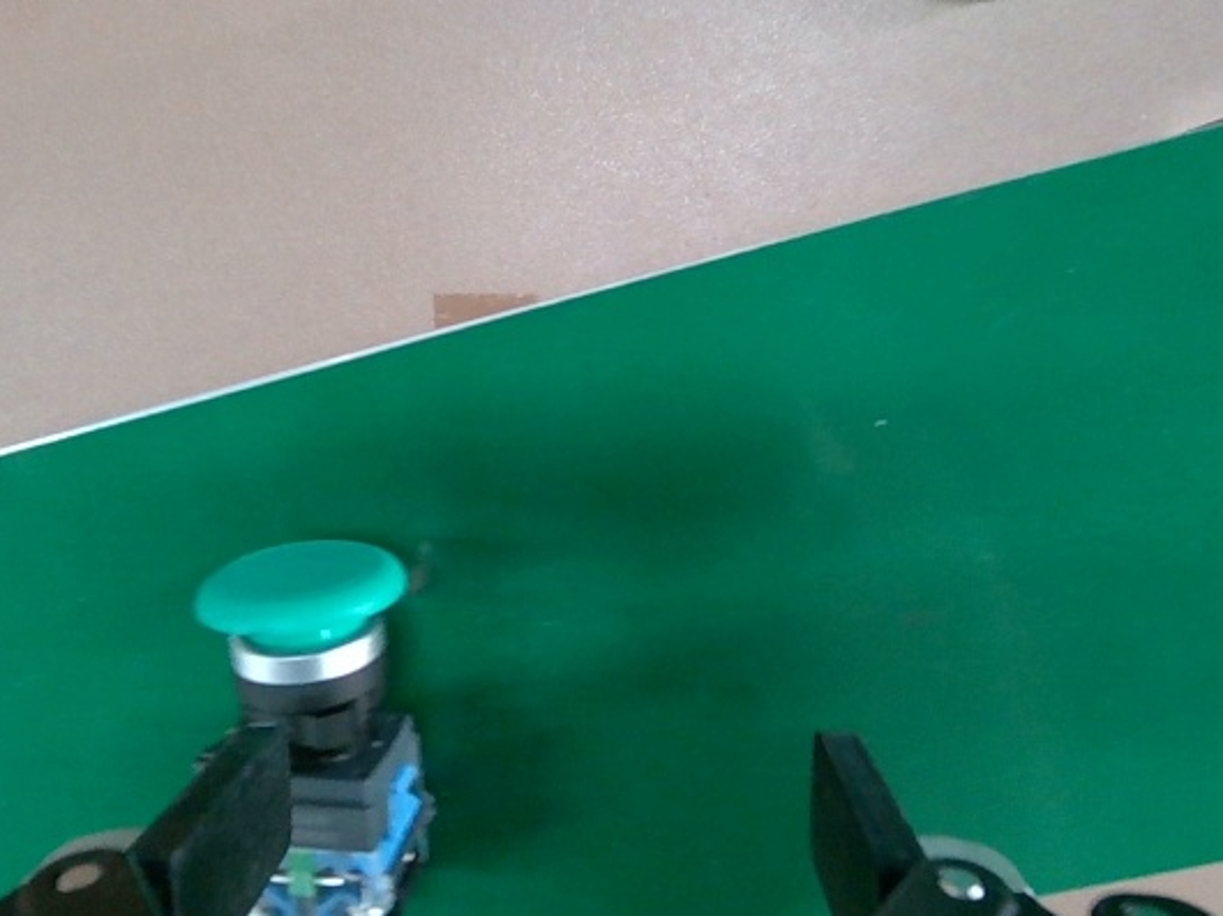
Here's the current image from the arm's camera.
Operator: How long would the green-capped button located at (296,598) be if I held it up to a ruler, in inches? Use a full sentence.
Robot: Based on the photo, the length of the green-capped button located at (296,598) is estimated at 1.5 inches.
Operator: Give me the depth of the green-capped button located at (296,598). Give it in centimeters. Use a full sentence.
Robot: The green-capped button located at (296,598) sits 16.8 centimeters from the camera.
